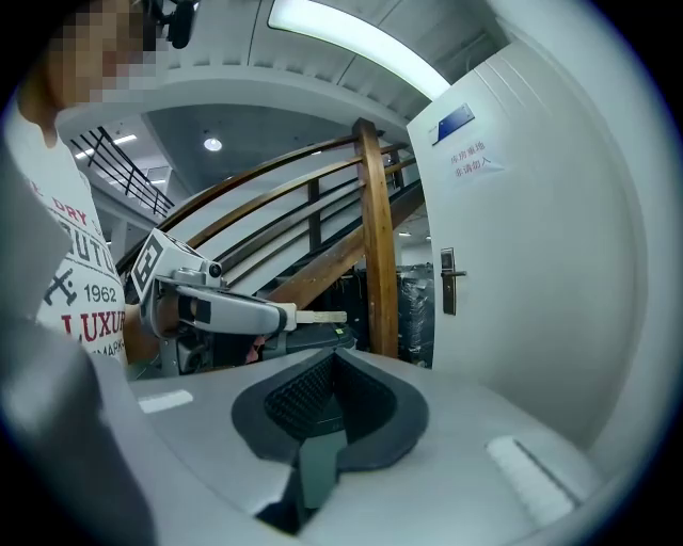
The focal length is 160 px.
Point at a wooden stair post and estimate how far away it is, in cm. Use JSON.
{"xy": [378, 231], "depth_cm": 108.0}
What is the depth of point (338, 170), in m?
1.035
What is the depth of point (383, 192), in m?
1.123
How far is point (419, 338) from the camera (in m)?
1.446
